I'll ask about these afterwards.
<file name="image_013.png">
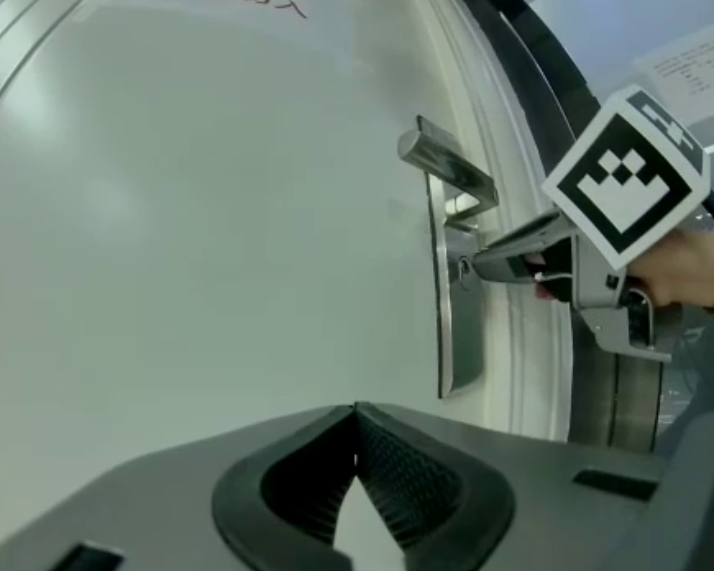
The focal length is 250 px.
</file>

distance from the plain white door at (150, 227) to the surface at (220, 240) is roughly 0.047 meters
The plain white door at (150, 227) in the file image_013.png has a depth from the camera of 0.125 meters.
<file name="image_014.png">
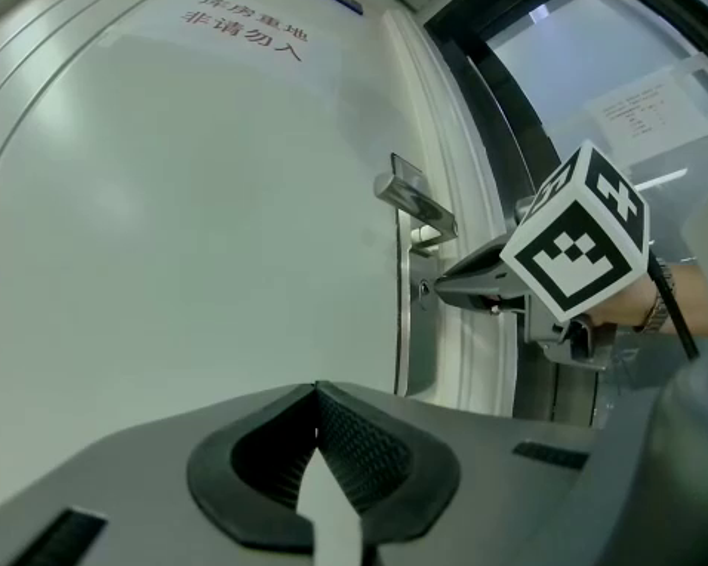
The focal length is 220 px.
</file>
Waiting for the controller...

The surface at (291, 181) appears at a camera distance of 0.198 meters.
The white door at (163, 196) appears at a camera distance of 0.125 meters.
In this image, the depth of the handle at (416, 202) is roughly 0.202 meters.
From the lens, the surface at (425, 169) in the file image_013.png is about 0.179 meters away.
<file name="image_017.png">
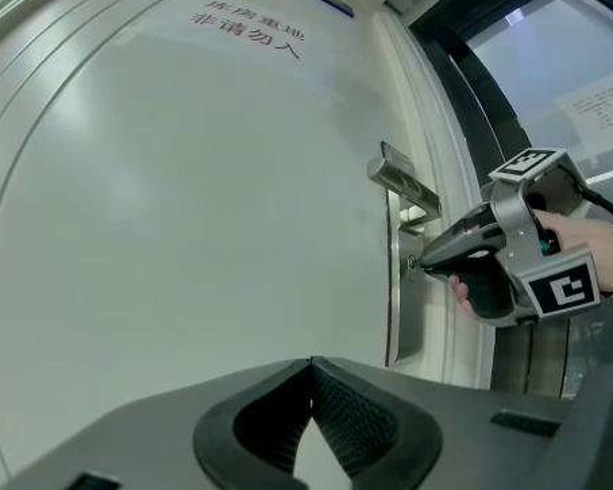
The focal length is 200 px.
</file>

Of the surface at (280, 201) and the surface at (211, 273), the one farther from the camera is the surface at (280, 201).
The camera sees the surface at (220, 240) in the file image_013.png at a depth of 0.149 meters.
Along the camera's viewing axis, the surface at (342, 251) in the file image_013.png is 0.195 meters out.
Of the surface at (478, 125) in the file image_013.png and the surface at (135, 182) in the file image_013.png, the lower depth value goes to the surface at (135, 182) in the file image_013.png.
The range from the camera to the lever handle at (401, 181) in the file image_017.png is 0.191 meters.
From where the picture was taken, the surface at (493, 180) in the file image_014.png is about 0.542 meters away.
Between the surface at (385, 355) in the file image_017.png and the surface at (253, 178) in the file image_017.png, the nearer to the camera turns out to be the surface at (253, 178) in the file image_017.png.
